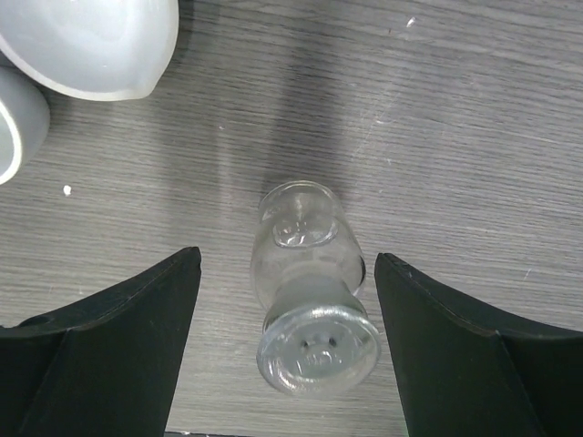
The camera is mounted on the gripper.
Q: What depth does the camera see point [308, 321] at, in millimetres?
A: About 100 mm
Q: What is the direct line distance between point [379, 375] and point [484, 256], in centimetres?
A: About 11.0 cm
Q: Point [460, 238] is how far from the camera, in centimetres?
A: About 19.6 cm
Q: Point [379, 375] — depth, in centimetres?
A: About 24.7 cm
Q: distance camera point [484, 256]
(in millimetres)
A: About 203 mm
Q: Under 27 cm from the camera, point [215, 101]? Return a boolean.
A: True
